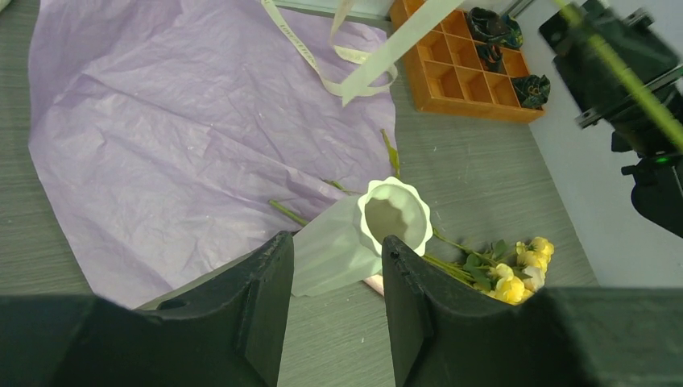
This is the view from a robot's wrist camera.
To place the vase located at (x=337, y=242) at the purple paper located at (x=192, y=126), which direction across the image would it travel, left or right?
left
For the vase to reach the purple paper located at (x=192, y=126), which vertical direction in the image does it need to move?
up
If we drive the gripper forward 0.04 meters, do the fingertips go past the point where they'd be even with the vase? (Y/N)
N
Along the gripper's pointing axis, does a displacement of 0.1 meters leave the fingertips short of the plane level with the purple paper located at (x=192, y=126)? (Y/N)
Y
